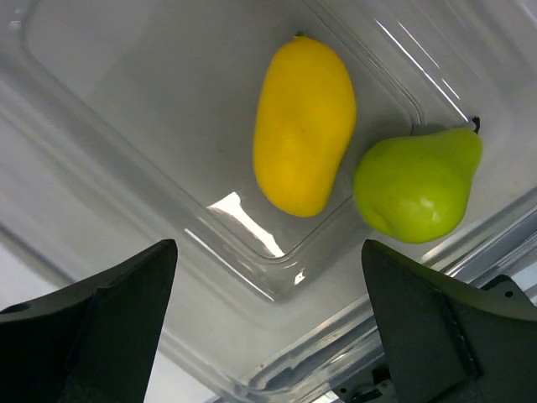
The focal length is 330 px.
<question>Write the position of the green pear relative to the camera as x, y, z, in cm, using the axes x right, y up, z backward.</question>
<answer>(8.4, 1.4, -19.5)</answer>
